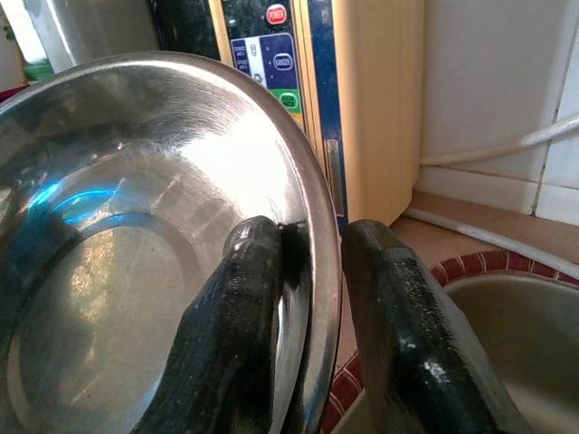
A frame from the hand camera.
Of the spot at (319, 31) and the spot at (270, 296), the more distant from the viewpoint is the spot at (319, 31).
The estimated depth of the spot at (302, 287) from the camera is 3.4 inches.
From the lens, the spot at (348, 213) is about 12.1 inches away.
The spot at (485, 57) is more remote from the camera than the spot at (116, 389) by 8.5 inches.
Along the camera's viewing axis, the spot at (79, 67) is 5.5 inches out.
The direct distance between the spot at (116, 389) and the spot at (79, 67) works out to 4.7 inches.
